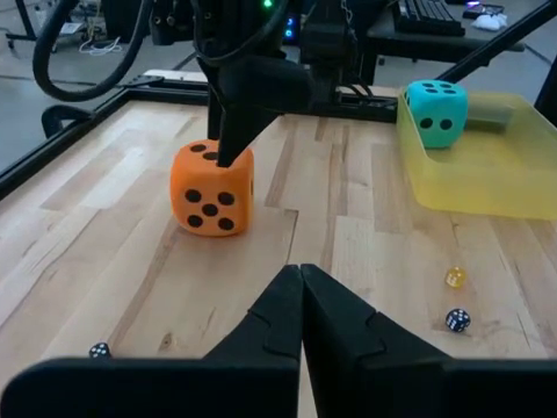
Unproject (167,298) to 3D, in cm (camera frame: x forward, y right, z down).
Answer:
(33.7, -10.1, 8.2)

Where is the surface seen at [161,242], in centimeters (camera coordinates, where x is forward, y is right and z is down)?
(39.9, -12.5, 3.5)

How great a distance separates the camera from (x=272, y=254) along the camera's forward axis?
1.274 feet

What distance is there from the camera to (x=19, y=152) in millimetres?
2321

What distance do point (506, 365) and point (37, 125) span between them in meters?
3.180

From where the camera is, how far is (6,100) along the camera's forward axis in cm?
297.4

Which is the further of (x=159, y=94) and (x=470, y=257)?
(x=159, y=94)

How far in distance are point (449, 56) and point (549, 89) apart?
0.375 meters

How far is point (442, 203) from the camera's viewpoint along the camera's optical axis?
45.1 centimetres

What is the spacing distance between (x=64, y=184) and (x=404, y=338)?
1.690 ft

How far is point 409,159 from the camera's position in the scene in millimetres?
519

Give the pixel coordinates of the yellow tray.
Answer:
[542, 180]

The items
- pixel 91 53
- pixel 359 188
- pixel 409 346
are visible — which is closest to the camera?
pixel 409 346

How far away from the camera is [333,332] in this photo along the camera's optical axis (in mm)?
72

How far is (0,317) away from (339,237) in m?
0.329

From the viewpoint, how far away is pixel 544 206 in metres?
0.437

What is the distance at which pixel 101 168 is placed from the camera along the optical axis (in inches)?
20.11

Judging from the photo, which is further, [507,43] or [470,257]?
[507,43]
